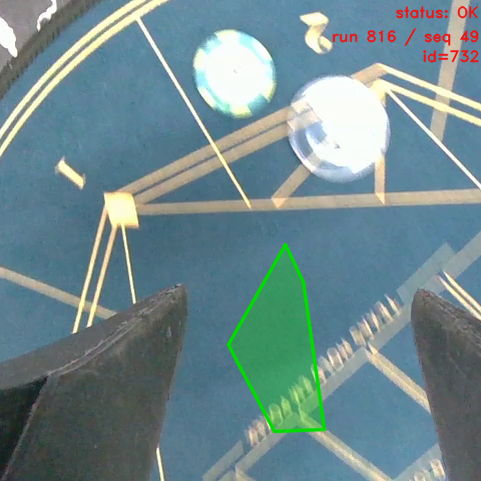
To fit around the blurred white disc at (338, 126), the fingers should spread 0.05 metres.
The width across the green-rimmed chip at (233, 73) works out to 0.04 metres.
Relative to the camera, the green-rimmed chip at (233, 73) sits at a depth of 0.22 metres.
